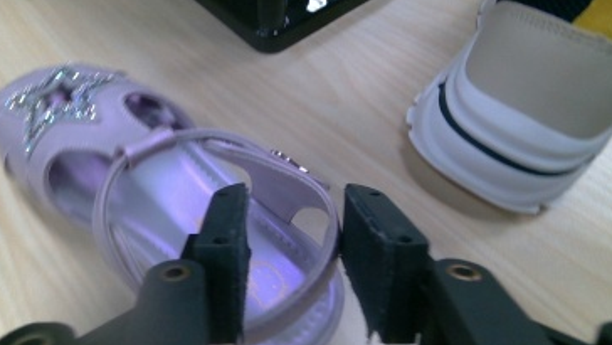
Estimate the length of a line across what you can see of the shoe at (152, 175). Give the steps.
True size: about 16.5 cm
Opposite edges: (27, 74), (337, 325)
Size in the image = sqrt((337 - 27)^2 + (325 - 74)^2) = 399 px
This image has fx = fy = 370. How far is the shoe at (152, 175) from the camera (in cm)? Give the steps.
Depth = focal length * true size / size in the image = 370 * 16.5 / 399 = 15.3 cm
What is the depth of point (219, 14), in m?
0.231
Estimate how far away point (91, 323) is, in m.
0.147
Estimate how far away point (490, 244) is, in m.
0.165
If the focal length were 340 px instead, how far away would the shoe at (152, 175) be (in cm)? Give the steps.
Depth = focal length * true size / size in the image = 340 * 16.5 / 399 = 14.1 cm
